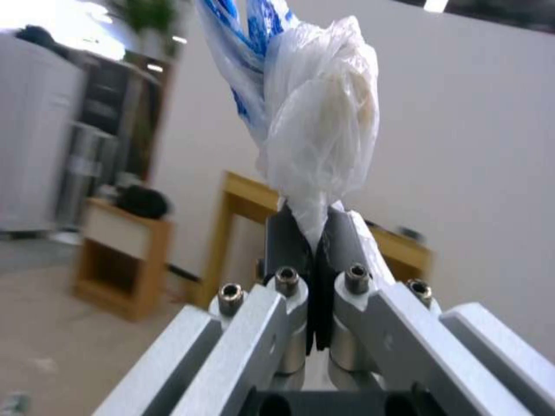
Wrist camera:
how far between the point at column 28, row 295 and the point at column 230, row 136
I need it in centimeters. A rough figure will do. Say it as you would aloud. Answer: one hundred fifty-three centimetres
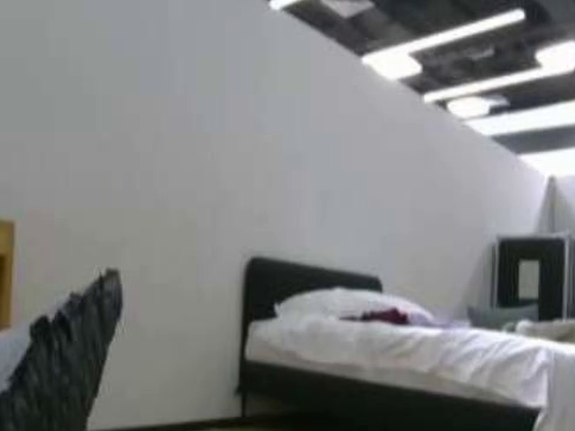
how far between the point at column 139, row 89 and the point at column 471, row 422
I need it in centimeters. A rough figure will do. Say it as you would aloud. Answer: two hundred sixteen centimetres
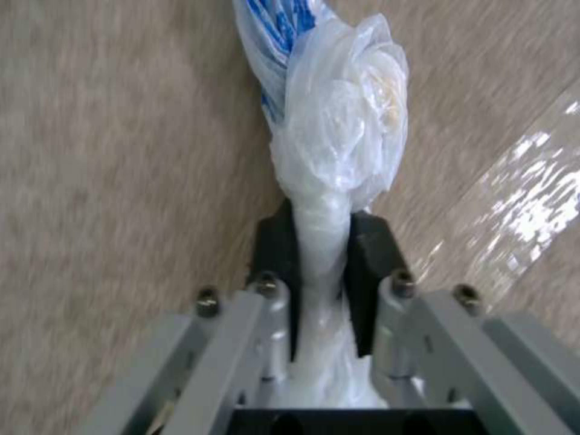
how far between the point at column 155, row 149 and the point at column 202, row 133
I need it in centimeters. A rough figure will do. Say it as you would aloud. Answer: two centimetres
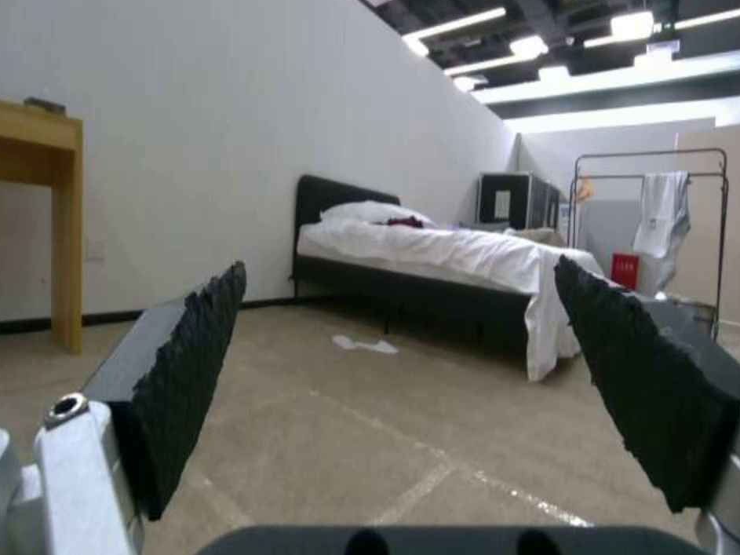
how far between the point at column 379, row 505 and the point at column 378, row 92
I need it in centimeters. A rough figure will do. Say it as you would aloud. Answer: three hundred forty centimetres
